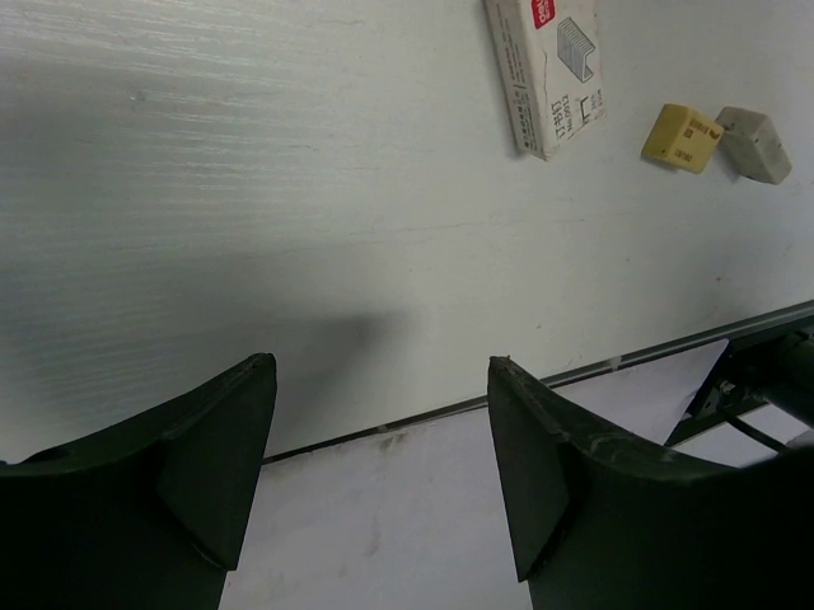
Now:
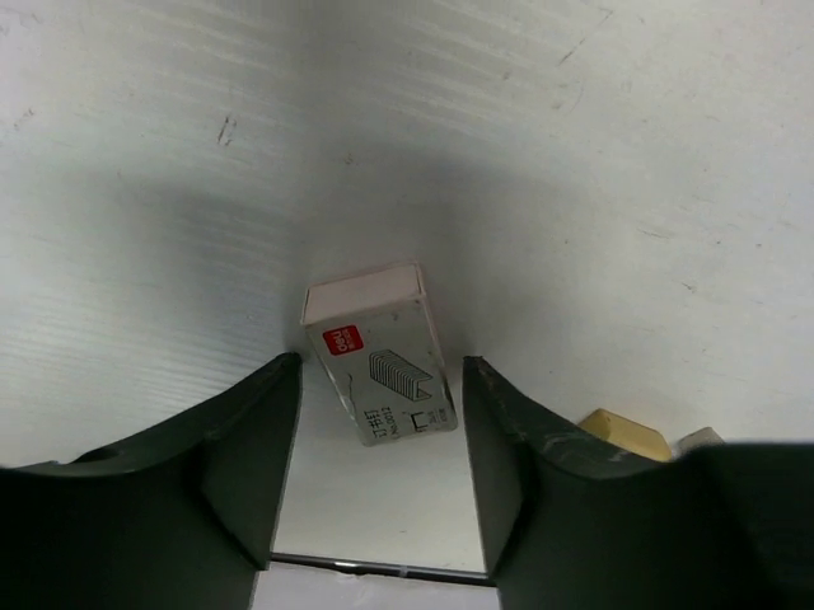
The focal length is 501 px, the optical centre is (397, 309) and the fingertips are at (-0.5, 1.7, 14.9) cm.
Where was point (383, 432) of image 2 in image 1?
[562, 131]
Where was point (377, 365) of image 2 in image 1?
[561, 38]
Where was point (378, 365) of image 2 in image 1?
[562, 38]
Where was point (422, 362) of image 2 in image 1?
[589, 29]
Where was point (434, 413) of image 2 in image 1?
[594, 97]
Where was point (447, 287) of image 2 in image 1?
out of view
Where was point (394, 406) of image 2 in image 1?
[570, 92]
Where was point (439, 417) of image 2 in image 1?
[597, 101]
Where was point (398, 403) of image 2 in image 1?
[573, 88]
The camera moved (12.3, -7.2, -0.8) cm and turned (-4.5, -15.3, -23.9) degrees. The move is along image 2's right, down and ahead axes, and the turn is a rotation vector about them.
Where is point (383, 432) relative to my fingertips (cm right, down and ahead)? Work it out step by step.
In image 1: (562, 131)
Lens distortion: small
Corrected for the turn = (562, 131) rotated by (4.5, 15.3, 23.9) degrees = (816, 184)
Parallax in x = 816 - 383 = 433 px
Pixels from centre = 816 - 397 = 419 px
Depth = (focal length * move right - pixels from centre * move ahead) / parallax = (501 * 12.3 - 419 * (-0.8)) / 433 = (6162.3 - (-335.2)) / 433 = 6497.5 / 433 = 15.0 cm
Right of the camera = (x - centre x) * depth / focal length = (383 - 397) * 15.0 / 501 = -0.4 cm
Down from the camera = (y - centre y) * depth / focal length = (432 - 309) * 15.0 / 501 = 3.7 cm
From the fingertips = (right, down, depth) - fingertips = (-0.4, 3.7, 15.0) - (-0.5, 1.7, 14.9) = (0.1, 2.0, 0.1) cm
If I closed now, would that point be between the fingertips? maybe
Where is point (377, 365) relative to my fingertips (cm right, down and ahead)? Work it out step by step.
In image 1: (561, 38)
Lens distortion: small
Corrected for the turn = (561, 38) rotated by (4.5, 15.3, 23.9) degrees = (872, 75)
Parallax in x = 872 - 377 = 495 px
Pixels from centre = 872 - 397 = 475 px
Depth = (focal length * move right - pixels from centre * move ahead) / parallax = (501 * 12.3 - 475 * (-0.8)) / 495 = (6162.3 - (-380)) / 495 = 6542.3 / 495 = 13.2 cm
Right of the camera = (x - centre x) * depth / focal length = (377 - 397) * 13.2 / 501 = -0.5 cm
Down from the camera = (y - centre y) * depth / focal length = (365 - 309) * 13.2 / 501 = 1.5 cm
From the fingertips = (right, down, depth) - fingertips = (-0.5, 1.5, 13.2) - (-0.5, 1.7, 14.9) = (0.0, -0.2, -1.7) cm
If I closed now, would that point be between the fingertips? maybe
